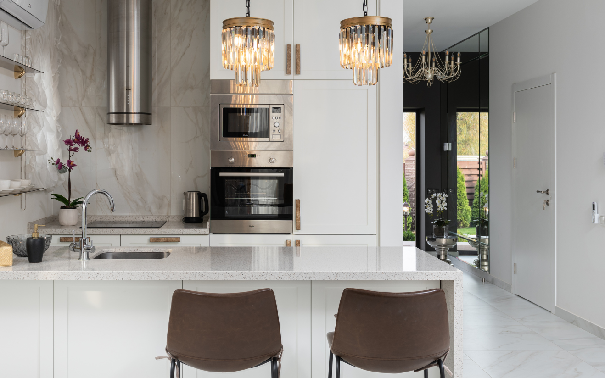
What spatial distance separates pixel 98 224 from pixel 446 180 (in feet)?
15.7

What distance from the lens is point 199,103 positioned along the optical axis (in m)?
4.24

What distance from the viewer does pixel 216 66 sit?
3705mm

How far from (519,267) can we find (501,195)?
2.50 feet

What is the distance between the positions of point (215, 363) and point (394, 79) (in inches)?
95.6

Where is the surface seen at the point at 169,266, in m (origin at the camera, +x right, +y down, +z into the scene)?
(-0.59, 0.34, 2.33)

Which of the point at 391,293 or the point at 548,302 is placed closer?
the point at 391,293

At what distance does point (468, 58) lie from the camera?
620 centimetres

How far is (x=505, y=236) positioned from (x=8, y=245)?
4.69 metres

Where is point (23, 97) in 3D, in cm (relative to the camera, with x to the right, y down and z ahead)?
(-176, -58, 322)

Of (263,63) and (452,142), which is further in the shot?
(452,142)

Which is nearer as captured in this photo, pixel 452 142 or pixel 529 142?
pixel 529 142

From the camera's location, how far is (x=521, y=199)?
5.19 metres

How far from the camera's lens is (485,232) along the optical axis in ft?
19.7

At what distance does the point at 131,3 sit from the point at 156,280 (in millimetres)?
2433

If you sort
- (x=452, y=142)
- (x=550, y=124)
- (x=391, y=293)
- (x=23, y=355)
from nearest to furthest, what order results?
1. (x=391, y=293)
2. (x=23, y=355)
3. (x=550, y=124)
4. (x=452, y=142)

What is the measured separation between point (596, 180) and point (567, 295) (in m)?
1.04

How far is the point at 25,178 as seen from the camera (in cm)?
360

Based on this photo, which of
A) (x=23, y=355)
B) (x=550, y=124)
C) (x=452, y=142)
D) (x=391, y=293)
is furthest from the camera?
(x=452, y=142)

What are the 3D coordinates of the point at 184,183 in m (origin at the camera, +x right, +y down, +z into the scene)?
(-0.97, -0.05, 4.27)

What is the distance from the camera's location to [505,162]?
5491 millimetres

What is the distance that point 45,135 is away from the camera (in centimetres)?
386

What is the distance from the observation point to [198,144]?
4.26 meters
